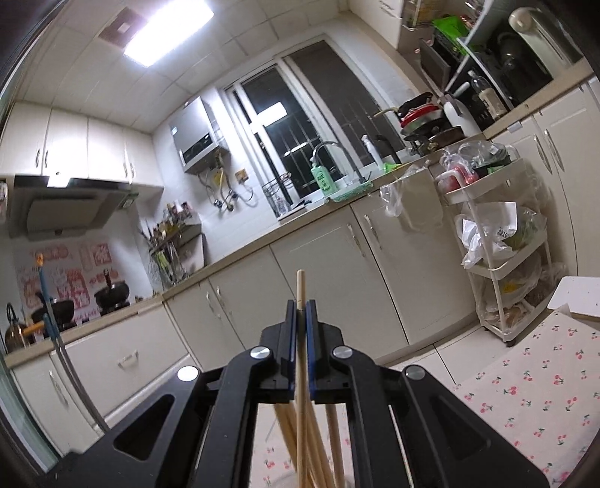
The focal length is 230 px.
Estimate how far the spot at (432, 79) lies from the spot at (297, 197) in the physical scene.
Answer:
Straight line: 133 centimetres.
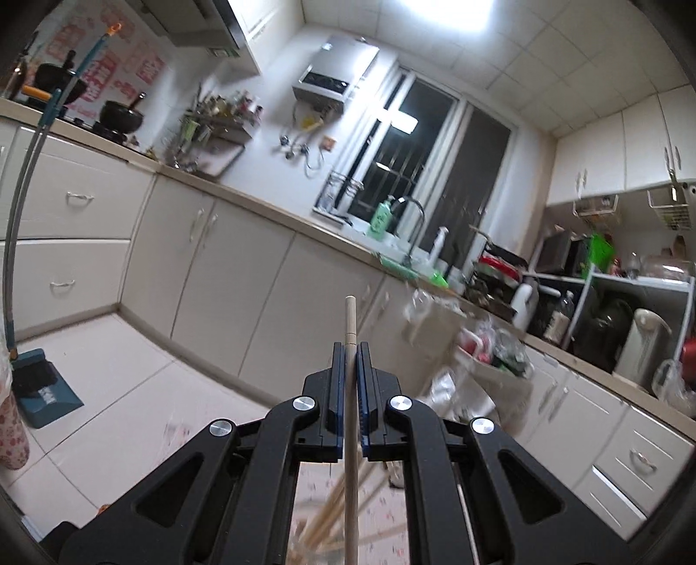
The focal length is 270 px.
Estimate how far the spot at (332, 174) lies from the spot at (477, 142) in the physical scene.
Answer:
Straight line: 112 centimetres.
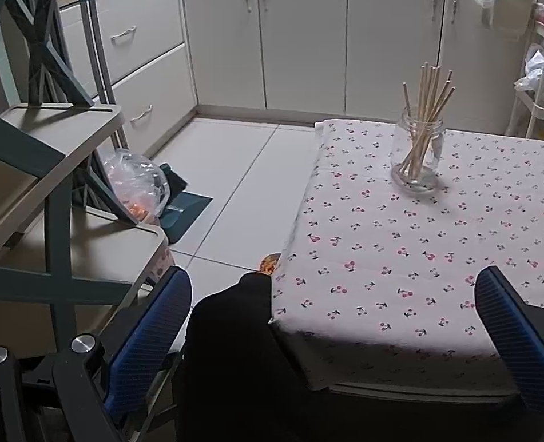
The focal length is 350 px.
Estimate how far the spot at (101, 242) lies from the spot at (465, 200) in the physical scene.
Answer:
Straight line: 54 centimetres.
